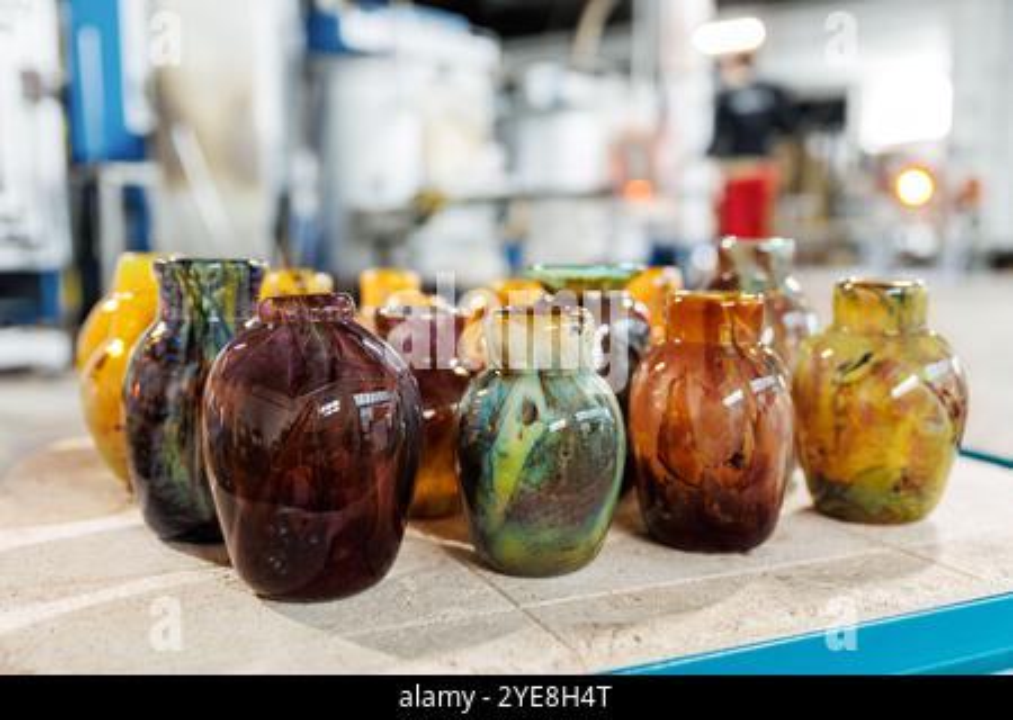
Input: For this image, determine the depth of the mottled green and brown vase at [181, 390]. Answer in mm. Use a full sentence.
Output: The z-distance from the camera to the mottled green and brown vase at [181, 390] is 694 mm.
Input: what is distance between the brown glass vase at [311, 448] and the mottled green and brown vase at [181, 390]
Answer in mm. Use a full sentence.
Output: From the brown glass vase at [311, 448] to the mottled green and brown vase at [181, 390] it is 113 mm.
Input: Assess if the yellow glass vase at [879, 406] is at a larger distance from the camera than the brown glass vase at [311, 448].
Output: Yes.
Input: depth of the orange glass vase at [712, 426]
Answer in mm. Use a full sentence.
Output: The distance from the camera to the orange glass vase at [712, 426] is 676 mm.
Input: dist the yellow glass vase at [879, 406] to the orange glass vase at [712, 426]? Answer in mm. Use a full sentence.
Output: The distance of the yellow glass vase at [879, 406] from the orange glass vase at [712, 426] is about 99 mm.
Input: Guess how far pixel [388, 421] is from the lens. Answer in mm. Tell me briefly.
Output: The scene depth at pixel [388, 421] is 624 mm.
Input: Quick one: depth of pixel [237, 460]? Answer in mm. Tell me briefly.
Output: Pixel [237, 460] is at a depth of 616 mm.
